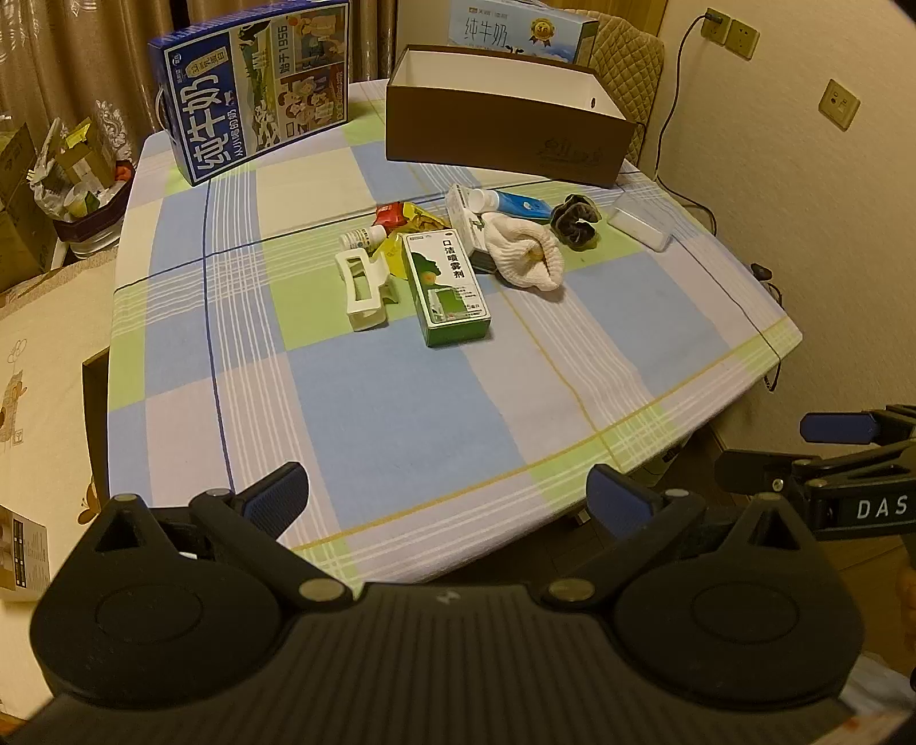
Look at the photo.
What's the spatial distance between the white folded cloth located at (524, 253) and the flat white box located at (465, 221)?
Answer: A straight line from the white folded cloth to the flat white box located at (465, 221) would be 8.3 centimetres long.
Given the flat white box located at (465, 221) and the green-and-white carton, return the one farther from the camera.
Answer: Between the green-and-white carton and the flat white box located at (465, 221), the one that lies farther from the camera is the flat white box.
For this photo, is the open brown box located at (504, 135) or the white folded cloth closer to the camera?
Answer: Weighing the open brown box located at (504, 135) against the white folded cloth for camera distance, the nearer is the white folded cloth.
Can the hand, opened 3 centimetres, get around the green-and-white carton? Answer yes or no.
Answer: no
